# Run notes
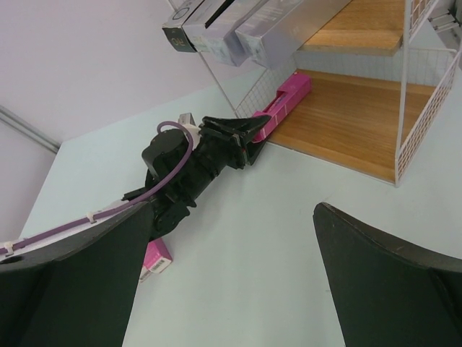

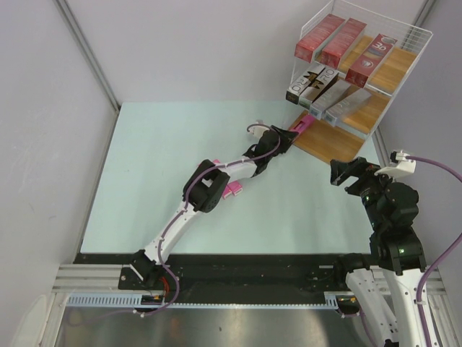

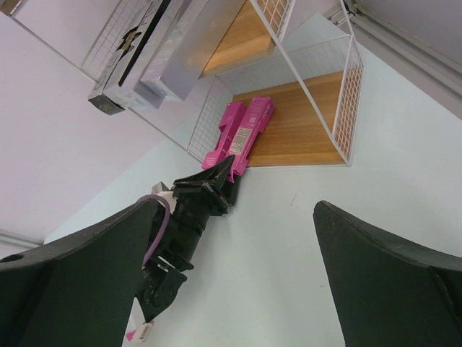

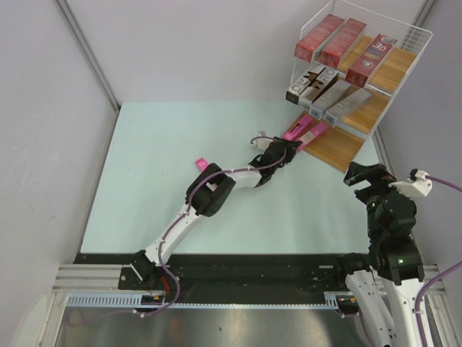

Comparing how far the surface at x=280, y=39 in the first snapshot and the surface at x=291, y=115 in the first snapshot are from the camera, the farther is the surface at x=291, y=115 in the first snapshot.
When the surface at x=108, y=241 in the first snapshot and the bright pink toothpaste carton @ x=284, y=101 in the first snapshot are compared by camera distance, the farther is the bright pink toothpaste carton @ x=284, y=101 in the first snapshot.
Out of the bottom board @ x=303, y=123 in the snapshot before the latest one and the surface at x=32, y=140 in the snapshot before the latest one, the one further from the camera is the surface at x=32, y=140 in the snapshot before the latest one.
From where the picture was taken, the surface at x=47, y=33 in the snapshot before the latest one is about 543 mm away.
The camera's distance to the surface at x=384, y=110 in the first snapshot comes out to 472 mm.
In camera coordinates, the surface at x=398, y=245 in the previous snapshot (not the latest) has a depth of 87 mm.
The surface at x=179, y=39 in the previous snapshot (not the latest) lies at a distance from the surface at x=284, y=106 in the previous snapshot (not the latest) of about 297 mm.
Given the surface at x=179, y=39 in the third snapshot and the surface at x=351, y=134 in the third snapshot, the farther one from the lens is the surface at x=351, y=134 in the third snapshot.
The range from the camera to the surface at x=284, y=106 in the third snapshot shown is 550 mm.
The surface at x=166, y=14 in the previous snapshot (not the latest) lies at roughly 368 mm from the camera.
